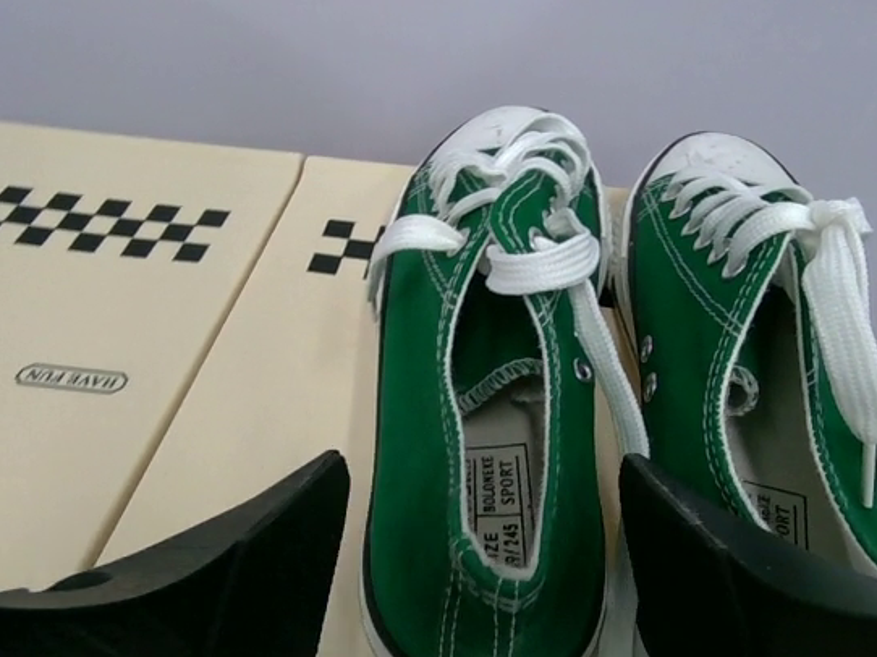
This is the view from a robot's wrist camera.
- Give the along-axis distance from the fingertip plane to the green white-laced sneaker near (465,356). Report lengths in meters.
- about 0.032 m
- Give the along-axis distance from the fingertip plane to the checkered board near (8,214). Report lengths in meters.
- about 0.161 m
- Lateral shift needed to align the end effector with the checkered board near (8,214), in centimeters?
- left by 21.8 cm
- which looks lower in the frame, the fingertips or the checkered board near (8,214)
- the fingertips
